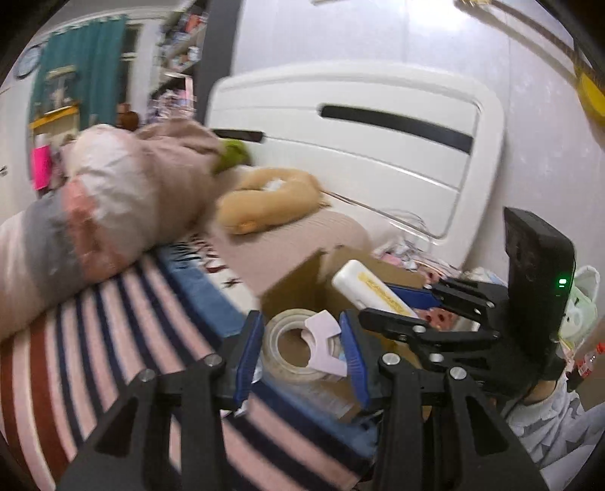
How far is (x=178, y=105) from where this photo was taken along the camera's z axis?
1450 millimetres

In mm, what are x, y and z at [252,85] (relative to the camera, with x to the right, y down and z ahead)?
(-234, -823, 879)

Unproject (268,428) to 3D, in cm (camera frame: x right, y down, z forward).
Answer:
(-4.6, 24.1, 25.5)

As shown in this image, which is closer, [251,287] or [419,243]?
[251,287]

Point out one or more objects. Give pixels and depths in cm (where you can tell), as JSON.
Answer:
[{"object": "white headboard", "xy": [378, 151], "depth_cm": 63.2}, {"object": "tape roll", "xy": [293, 346], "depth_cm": 12.1}, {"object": "tan plush cushion", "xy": [265, 200], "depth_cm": 54.3}, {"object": "rolled quilt", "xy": [114, 204], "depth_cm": 38.0}, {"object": "bed", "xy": [95, 340]}, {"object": "cardboard box", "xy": [303, 280], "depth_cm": 30.3}]

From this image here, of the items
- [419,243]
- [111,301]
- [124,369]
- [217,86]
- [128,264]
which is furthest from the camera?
[217,86]

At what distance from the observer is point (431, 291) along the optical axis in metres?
0.176

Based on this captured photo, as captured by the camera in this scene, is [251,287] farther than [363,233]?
No

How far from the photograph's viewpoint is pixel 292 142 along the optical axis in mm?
831

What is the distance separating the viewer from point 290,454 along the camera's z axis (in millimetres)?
223

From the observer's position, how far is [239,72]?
1083 millimetres

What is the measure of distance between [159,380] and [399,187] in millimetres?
702

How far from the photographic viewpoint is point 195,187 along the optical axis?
1.832ft

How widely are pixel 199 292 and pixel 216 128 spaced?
3.622 ft

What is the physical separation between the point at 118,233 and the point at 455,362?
2.019 ft

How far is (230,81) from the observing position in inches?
38.34

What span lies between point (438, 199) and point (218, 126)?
46.75 inches

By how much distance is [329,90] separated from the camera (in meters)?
0.662
